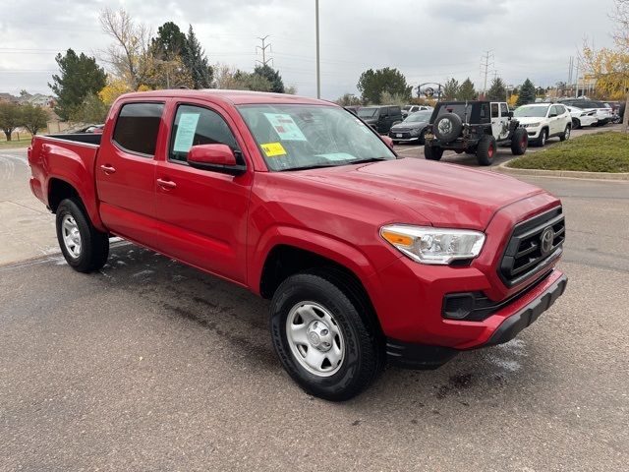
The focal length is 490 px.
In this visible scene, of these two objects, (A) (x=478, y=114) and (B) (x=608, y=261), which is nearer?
(B) (x=608, y=261)

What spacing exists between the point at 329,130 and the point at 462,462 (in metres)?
2.49

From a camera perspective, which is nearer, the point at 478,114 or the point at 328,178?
the point at 328,178

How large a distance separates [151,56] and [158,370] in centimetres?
4385

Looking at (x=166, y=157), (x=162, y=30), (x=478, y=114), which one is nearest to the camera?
(x=166, y=157)

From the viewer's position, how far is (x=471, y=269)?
245cm

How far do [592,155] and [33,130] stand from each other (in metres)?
52.0

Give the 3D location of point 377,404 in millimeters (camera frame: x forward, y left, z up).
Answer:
(2963, -381, -1013)

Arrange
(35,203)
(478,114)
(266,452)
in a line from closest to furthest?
(266,452) < (35,203) < (478,114)

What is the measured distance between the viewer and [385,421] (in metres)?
2.81

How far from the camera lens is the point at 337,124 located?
4023mm

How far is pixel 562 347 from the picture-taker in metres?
3.59

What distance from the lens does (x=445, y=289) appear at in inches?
95.5

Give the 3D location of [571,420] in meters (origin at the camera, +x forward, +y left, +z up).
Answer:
(2.78, -1.45, -1.04)

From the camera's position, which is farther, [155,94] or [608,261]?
[608,261]

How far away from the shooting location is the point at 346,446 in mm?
2600

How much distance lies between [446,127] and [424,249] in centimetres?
1164

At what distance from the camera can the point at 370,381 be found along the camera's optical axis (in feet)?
9.23

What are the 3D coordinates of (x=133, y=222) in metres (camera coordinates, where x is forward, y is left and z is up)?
(4.32, 1.59, 0.12)

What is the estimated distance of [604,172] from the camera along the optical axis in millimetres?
11180

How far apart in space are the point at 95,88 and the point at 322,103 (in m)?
58.5

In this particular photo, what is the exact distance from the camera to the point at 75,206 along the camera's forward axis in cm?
506

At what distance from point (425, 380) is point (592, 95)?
81467 millimetres
